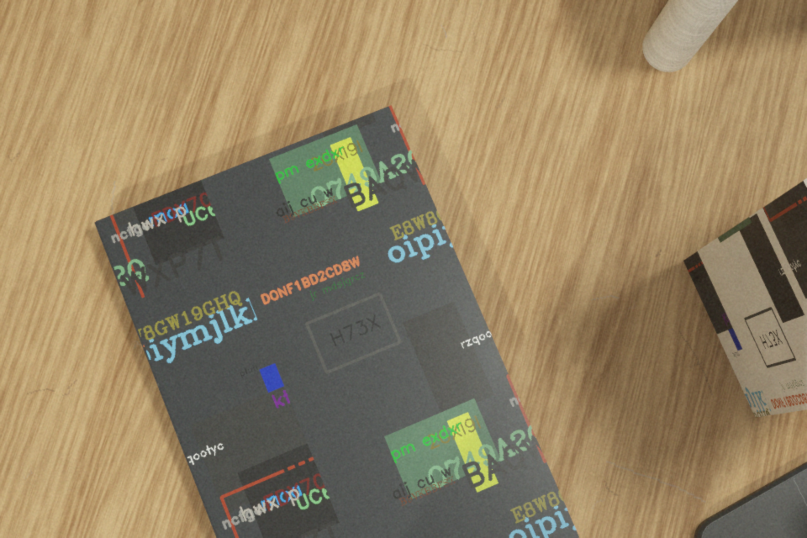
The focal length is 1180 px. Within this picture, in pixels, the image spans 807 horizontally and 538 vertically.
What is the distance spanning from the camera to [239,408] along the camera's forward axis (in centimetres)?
51.8

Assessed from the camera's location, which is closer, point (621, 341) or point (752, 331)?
point (752, 331)

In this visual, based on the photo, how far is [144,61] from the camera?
0.559 m

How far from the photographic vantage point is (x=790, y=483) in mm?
528

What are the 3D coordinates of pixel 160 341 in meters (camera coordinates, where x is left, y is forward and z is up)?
(0.107, 0.522, -0.032)

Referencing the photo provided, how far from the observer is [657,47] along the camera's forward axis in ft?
1.804

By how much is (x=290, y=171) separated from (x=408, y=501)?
15.7 centimetres

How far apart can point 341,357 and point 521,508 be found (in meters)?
0.103

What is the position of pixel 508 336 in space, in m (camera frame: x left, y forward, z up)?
(-0.049, 0.543, -0.031)

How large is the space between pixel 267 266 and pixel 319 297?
0.089 feet

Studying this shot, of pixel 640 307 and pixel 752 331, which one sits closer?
pixel 752 331

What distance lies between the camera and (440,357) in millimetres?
525

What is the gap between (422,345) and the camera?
52.6cm

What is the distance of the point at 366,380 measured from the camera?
0.522 meters

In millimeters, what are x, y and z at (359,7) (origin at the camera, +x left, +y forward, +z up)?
(21, 568, 126)

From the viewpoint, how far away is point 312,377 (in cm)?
52.2

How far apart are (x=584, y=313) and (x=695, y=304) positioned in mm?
52

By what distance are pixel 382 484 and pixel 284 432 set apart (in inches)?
1.92

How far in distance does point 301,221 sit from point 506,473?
0.145 m

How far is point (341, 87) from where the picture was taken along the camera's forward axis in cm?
56.0
